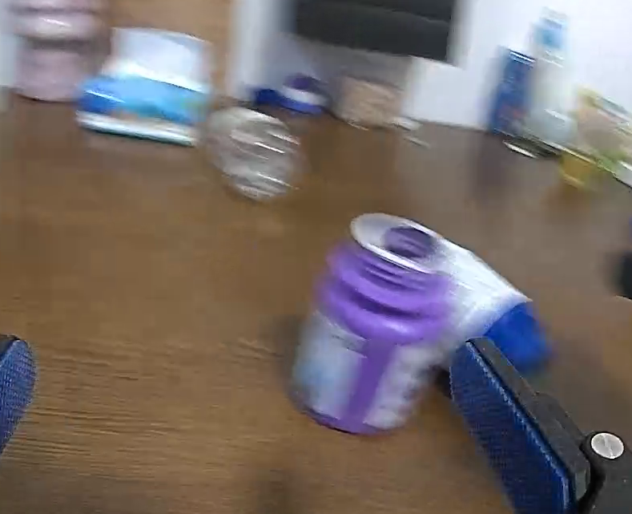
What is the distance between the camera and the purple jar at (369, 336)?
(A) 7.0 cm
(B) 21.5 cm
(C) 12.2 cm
(B) 21.5 cm
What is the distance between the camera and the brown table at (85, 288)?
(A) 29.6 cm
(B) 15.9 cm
(A) 29.6 cm
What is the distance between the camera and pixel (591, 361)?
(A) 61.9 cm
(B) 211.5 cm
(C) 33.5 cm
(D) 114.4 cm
(C) 33.5 cm
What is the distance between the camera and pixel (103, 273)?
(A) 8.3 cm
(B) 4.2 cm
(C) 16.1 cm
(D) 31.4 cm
(D) 31.4 cm
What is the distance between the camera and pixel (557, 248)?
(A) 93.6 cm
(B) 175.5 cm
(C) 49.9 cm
(C) 49.9 cm
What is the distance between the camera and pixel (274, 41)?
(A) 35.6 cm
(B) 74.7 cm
(B) 74.7 cm
